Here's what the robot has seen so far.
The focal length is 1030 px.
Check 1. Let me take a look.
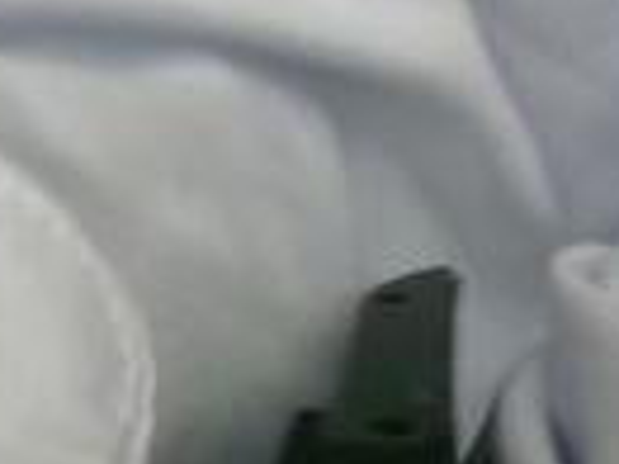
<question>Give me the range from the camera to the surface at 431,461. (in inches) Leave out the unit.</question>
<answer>2.9</answer>
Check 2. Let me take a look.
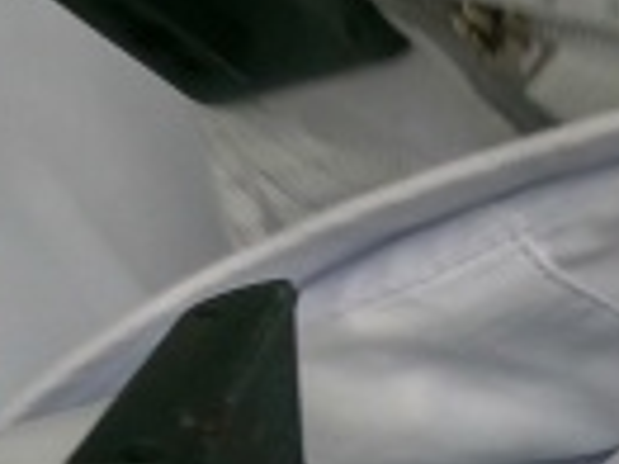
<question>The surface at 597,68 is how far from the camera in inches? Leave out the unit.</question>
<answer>4.0</answer>
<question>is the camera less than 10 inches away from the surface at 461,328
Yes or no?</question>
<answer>yes</answer>
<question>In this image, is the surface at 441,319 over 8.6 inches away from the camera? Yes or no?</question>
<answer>no</answer>
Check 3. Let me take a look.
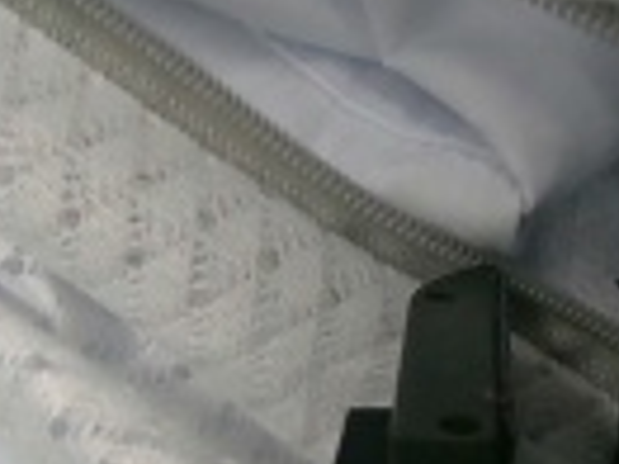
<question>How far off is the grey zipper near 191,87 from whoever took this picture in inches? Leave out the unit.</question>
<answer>4.2</answer>
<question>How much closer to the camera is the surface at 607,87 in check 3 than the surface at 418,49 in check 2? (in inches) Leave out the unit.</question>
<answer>1.2</answer>
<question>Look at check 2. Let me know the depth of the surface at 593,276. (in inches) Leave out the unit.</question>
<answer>3.9</answer>
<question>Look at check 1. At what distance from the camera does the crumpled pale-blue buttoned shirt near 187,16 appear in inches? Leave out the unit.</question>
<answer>4.1</answer>
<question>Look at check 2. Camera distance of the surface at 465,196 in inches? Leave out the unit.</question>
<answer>3.9</answer>
